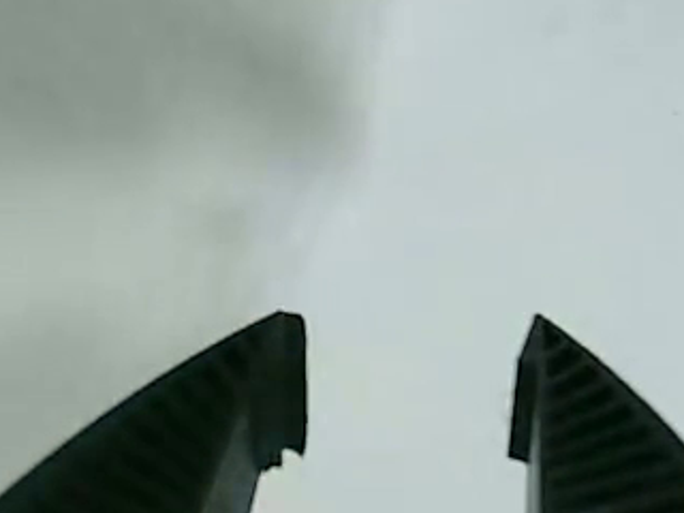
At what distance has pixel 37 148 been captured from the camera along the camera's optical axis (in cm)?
14.5

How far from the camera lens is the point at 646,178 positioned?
16.6cm

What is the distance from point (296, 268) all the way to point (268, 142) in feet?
0.071

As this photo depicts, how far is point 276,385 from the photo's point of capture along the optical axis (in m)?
0.120

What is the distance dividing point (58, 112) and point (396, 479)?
8.6cm

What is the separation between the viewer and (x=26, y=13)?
13.9cm

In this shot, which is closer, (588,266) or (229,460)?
(229,460)

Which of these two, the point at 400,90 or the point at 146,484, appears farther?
the point at 400,90

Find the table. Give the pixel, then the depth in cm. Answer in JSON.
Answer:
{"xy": [82, 18], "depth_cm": 14.0}

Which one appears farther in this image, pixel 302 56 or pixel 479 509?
pixel 479 509

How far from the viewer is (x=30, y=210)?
0.148 metres

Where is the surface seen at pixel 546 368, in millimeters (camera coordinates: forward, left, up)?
(116, -25, -13)

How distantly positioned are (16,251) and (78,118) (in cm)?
2.3

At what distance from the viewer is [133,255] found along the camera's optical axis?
153 mm

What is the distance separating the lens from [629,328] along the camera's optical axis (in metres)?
0.175

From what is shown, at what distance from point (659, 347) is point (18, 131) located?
117 millimetres

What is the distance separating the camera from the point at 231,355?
4.71 inches

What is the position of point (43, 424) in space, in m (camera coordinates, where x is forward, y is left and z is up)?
(0.159, 0.048, -0.027)
